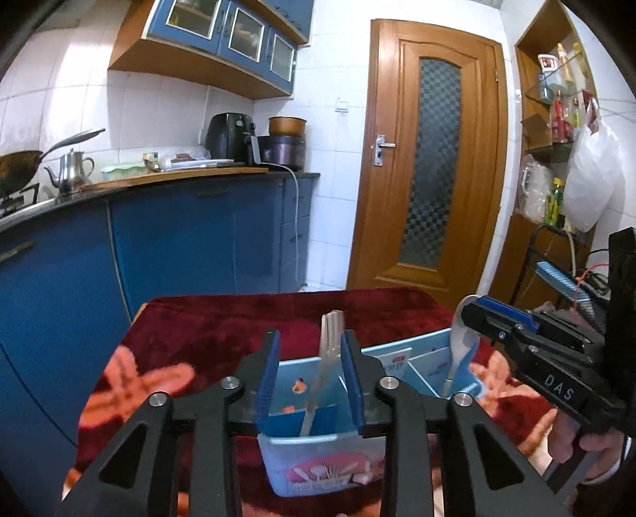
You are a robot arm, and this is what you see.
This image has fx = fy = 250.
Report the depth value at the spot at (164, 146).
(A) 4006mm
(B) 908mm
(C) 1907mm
(B) 908mm
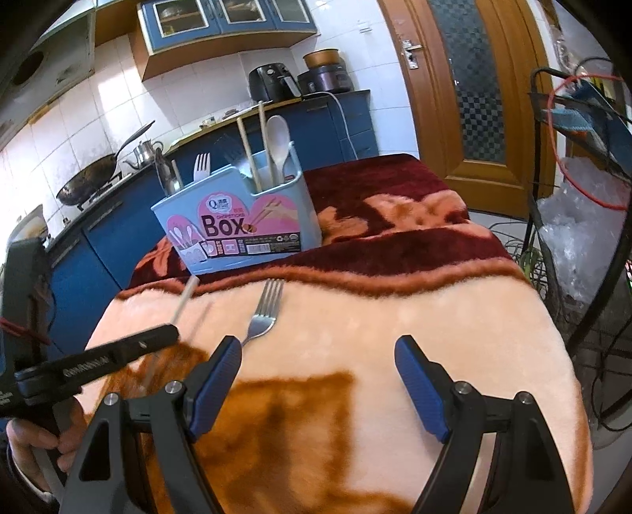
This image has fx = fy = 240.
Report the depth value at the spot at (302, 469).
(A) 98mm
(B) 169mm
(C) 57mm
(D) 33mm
(A) 98mm
